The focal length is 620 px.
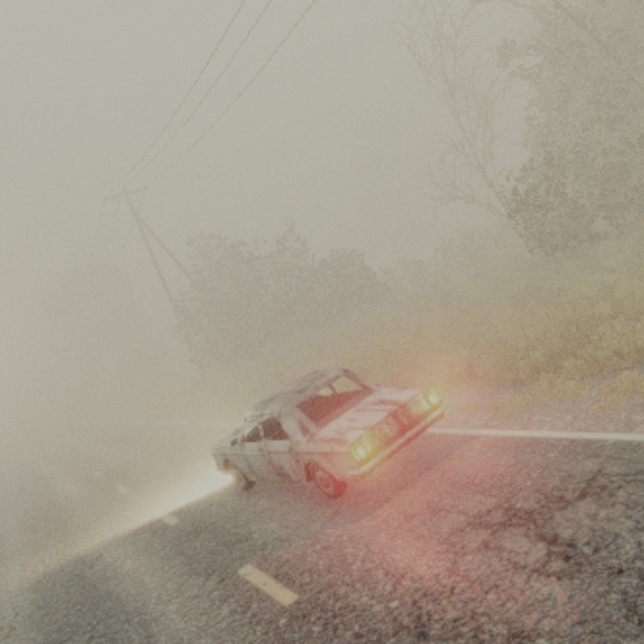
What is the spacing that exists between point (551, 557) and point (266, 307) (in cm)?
2772

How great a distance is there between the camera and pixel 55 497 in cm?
1976

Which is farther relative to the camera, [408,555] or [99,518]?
[99,518]

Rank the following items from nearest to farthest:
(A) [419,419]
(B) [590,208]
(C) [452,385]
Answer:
(A) [419,419]
(C) [452,385]
(B) [590,208]

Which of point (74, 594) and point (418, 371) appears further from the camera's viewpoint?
point (418, 371)

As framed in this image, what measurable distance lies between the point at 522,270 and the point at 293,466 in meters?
13.6

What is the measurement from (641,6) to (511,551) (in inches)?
628

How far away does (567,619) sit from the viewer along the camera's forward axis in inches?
185

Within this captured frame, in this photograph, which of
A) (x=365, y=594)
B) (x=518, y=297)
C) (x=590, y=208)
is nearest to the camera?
(x=365, y=594)

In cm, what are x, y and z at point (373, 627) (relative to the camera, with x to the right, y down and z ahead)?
(37, 252, 551)

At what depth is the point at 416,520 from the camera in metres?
7.08

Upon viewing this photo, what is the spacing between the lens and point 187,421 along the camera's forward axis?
78.5 ft

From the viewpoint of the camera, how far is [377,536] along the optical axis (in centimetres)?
710

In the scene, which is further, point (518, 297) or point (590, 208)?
point (590, 208)

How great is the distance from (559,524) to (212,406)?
65.1 feet

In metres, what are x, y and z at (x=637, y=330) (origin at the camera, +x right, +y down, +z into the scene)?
(4.28, 0.08, 9.49)

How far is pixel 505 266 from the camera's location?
879 inches

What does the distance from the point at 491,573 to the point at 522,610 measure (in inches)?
23.9

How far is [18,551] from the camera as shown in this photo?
14808 mm

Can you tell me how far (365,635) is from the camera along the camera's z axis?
545 cm

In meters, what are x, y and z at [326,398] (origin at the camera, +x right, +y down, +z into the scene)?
(0.00, 1.26, 10.62)
